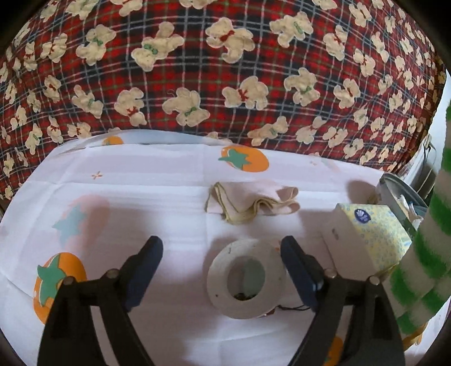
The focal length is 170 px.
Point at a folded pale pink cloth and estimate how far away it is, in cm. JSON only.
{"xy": [251, 204], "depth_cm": 19.0}
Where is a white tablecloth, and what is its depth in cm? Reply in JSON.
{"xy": [141, 197], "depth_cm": 19.8}
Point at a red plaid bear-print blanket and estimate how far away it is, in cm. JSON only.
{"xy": [225, 70], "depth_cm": 21.0}
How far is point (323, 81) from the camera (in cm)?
22.1
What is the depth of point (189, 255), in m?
0.151
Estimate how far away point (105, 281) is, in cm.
6.0
